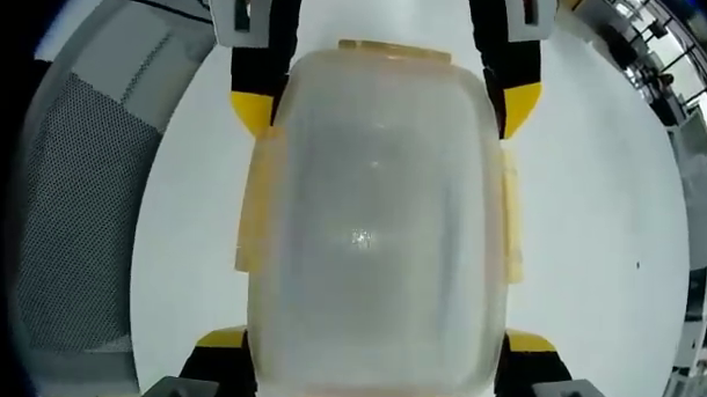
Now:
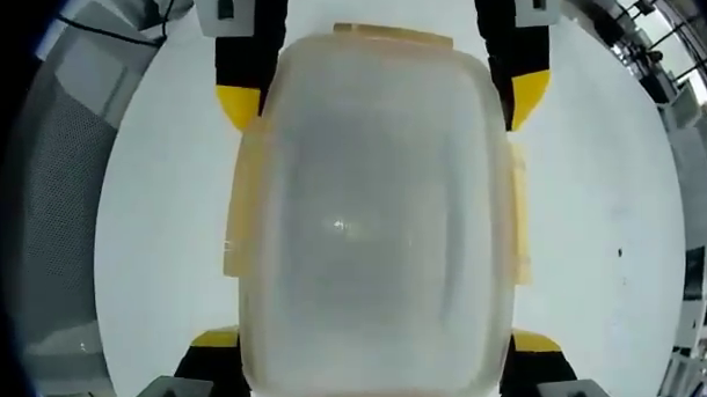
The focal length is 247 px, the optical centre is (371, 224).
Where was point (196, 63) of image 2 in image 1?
hidden
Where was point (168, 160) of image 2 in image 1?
hidden
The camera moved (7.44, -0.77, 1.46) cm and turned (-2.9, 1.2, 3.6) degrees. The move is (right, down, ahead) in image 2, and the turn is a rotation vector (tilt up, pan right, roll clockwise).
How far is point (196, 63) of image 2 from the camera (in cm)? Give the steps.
Same point in image 1: hidden, so can't triangulate
Depth by eye ≈ 16.0 cm
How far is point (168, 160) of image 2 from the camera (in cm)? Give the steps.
Same point in image 1: hidden, so can't triangulate
Depth by eye ≈ 14.7 cm
